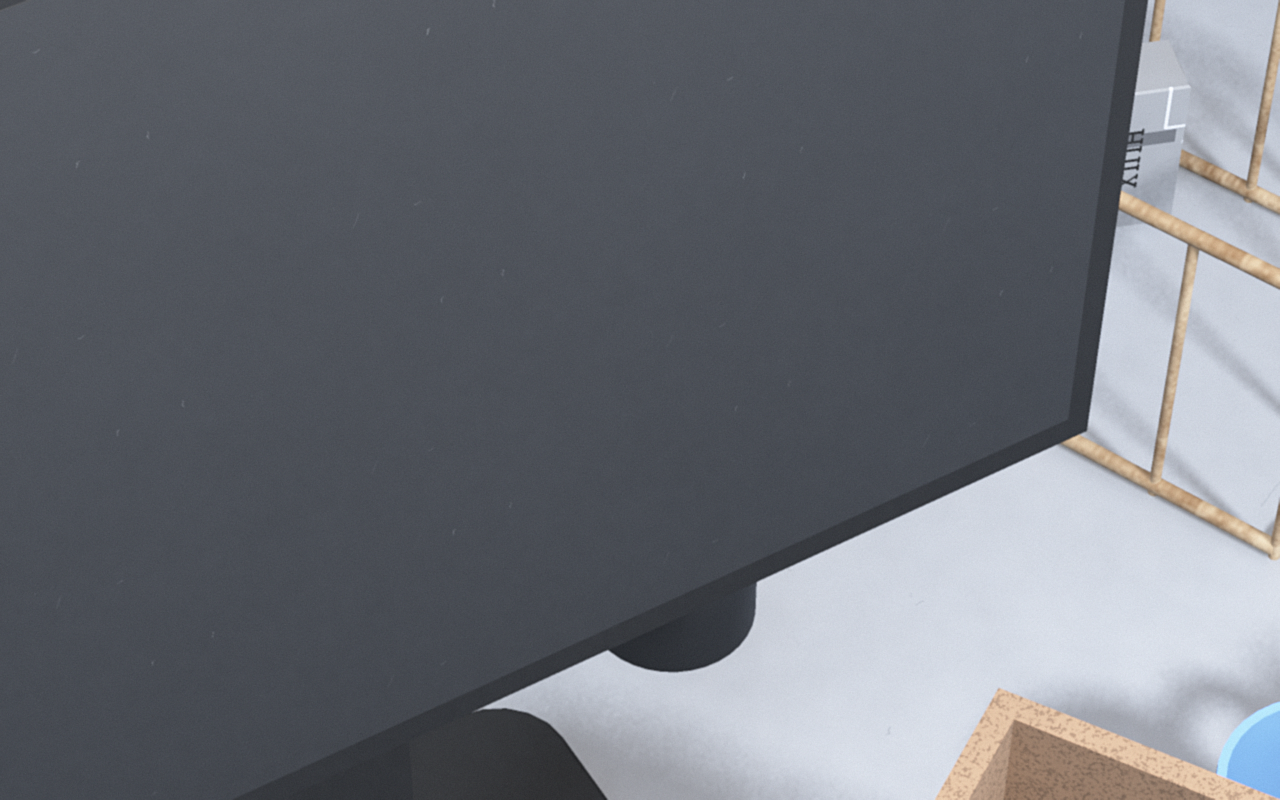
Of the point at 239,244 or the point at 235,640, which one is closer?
the point at 239,244

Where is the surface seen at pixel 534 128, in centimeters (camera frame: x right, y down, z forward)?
(-2.7, -6.9, 91.2)

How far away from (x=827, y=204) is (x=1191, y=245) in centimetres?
25.6

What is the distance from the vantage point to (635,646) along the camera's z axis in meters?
1.25

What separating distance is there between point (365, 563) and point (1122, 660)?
14.30 inches

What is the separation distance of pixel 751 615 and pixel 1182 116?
0.883 ft

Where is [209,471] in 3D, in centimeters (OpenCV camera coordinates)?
(-11.2, 1.9, 93.3)

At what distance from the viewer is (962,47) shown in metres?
0.98

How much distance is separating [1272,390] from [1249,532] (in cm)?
7.9

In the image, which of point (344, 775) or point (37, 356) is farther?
point (344, 775)

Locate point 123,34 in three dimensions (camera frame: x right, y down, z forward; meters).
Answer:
(-0.117, -0.083, 0.818)

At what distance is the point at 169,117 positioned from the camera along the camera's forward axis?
2.763 ft

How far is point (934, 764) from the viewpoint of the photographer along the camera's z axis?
4.024 feet

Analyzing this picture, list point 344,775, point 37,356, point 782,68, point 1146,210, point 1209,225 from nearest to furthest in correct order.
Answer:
point 37,356 → point 782,68 → point 344,775 → point 1146,210 → point 1209,225

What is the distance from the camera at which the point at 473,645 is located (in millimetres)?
1045

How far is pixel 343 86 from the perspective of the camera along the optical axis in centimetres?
86.6

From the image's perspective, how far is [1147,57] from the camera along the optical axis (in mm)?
1366

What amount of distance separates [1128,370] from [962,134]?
0.36 m

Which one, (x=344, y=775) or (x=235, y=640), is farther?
(x=344, y=775)

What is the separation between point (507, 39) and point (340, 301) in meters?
0.08

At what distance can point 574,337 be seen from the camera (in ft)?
3.20

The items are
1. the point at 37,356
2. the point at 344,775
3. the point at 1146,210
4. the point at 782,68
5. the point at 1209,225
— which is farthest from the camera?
the point at 1209,225

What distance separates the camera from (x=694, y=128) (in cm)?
94.5
